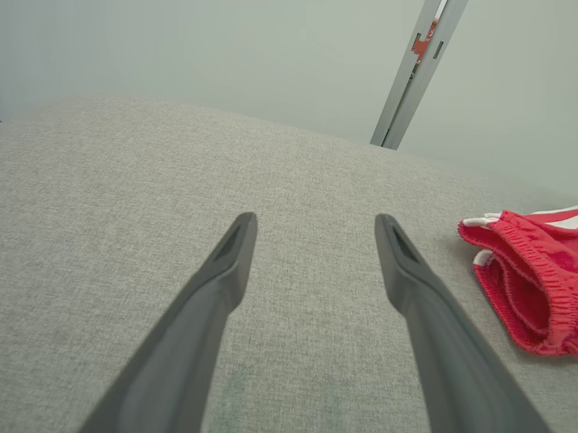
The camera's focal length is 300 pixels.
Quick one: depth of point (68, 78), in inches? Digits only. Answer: 28.0
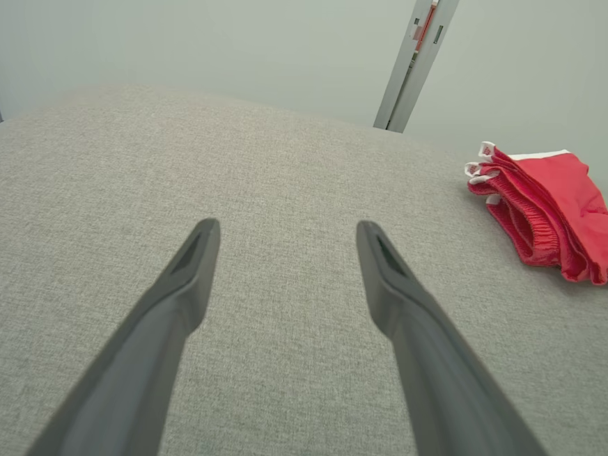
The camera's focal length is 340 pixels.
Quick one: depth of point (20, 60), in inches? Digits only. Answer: 29.5
